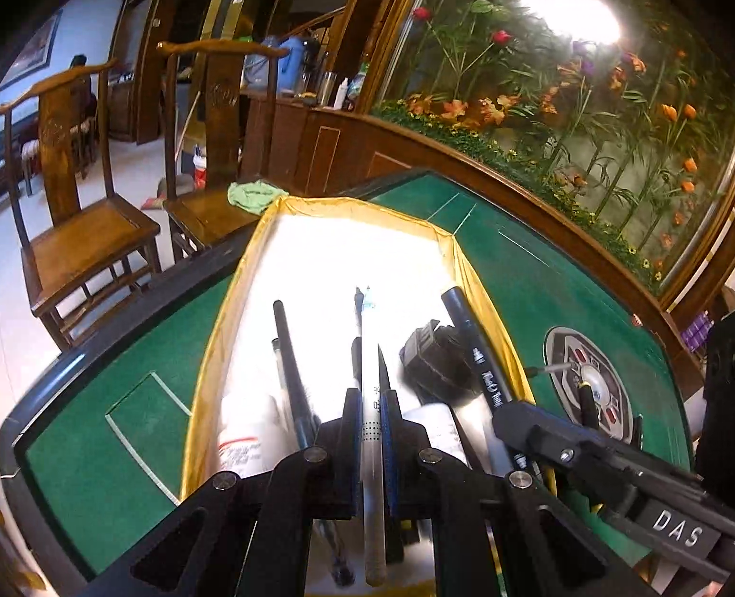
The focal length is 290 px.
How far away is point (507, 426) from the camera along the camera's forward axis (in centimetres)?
10.3

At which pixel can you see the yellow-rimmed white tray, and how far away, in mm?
[325, 221], 271 mm

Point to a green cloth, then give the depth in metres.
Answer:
[251, 194], 0.852 metres

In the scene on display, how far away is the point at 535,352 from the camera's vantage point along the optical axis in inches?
10.96

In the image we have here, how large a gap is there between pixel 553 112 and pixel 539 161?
0.844 ft

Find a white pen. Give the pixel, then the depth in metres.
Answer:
(371,374), 0.135 metres

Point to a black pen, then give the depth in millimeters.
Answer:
(289, 355), 167 millimeters

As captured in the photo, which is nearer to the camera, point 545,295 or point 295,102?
point 545,295

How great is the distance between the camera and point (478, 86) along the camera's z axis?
985mm

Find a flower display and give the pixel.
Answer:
(587, 111)

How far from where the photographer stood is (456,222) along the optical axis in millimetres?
462

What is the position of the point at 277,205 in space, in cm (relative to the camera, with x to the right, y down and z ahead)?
(-8.1, -8.5, 24.7)

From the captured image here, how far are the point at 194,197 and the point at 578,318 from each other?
3.428 ft

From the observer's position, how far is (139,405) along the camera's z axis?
13.0 cm

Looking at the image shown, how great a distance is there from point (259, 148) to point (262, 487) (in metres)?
1.69

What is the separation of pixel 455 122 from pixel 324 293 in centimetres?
127.4

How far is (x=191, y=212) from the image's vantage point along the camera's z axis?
73.1 centimetres

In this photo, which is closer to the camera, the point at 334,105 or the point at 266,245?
the point at 266,245

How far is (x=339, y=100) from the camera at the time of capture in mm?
1227

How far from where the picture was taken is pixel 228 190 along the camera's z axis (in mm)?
843

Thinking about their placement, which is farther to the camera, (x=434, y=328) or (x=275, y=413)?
(x=434, y=328)

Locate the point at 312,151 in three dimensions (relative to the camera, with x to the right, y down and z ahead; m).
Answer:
(-0.275, -0.749, 1.333)
